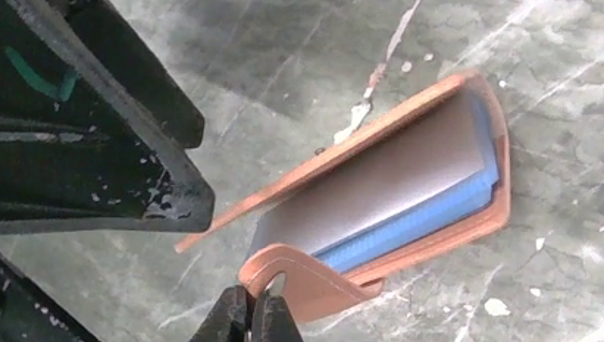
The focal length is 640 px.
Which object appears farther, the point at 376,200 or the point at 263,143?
the point at 263,143

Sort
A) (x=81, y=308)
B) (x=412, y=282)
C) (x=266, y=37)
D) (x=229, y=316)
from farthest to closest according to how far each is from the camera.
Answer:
1. (x=81, y=308)
2. (x=266, y=37)
3. (x=412, y=282)
4. (x=229, y=316)

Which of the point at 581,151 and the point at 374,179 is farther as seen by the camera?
the point at 581,151

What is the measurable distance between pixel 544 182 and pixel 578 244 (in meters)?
0.024

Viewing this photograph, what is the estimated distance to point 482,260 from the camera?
0.239 m

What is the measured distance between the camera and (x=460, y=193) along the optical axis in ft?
0.579

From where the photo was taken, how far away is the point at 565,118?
225 mm

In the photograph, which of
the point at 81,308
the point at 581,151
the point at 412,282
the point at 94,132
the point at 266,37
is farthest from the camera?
the point at 81,308

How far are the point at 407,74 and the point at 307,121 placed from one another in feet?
0.149

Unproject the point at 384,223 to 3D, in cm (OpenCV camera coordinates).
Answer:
(2.3, 1.5, 17.9)

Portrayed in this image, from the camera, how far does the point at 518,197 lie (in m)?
0.232

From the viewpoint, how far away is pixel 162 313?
306mm

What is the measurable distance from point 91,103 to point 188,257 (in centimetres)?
15.7

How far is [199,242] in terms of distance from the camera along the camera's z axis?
11.50 inches

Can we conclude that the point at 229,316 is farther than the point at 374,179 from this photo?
No

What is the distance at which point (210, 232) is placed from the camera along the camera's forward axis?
288mm

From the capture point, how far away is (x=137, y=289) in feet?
1.025

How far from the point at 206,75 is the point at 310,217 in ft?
0.403

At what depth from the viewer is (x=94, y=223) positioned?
0.162 meters

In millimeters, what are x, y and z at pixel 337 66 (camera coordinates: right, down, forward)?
(14, -41, 260)

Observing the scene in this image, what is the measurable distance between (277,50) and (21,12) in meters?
0.146

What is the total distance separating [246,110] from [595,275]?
0.500ft

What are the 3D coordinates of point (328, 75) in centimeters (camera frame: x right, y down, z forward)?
(1.0, -3.8, 26.2)
